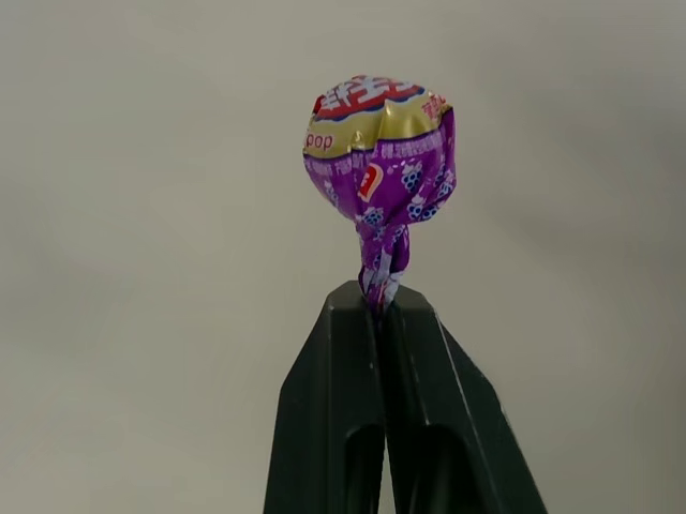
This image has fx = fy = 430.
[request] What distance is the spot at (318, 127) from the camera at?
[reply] 8.2 centimeters
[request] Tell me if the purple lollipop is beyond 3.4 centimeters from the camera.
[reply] Yes
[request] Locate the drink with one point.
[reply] No drink visible
